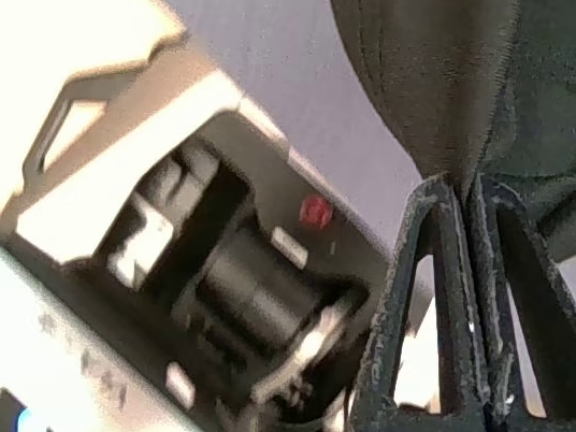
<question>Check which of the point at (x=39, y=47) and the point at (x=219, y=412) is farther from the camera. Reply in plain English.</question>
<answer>My answer is the point at (x=39, y=47).</answer>
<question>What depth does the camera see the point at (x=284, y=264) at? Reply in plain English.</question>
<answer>739 mm or so.</answer>
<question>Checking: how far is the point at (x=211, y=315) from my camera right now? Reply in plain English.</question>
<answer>Looks like 788 mm.</answer>
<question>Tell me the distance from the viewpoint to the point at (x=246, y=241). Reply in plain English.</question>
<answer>The point at (x=246, y=241) sits about 748 mm away.</answer>
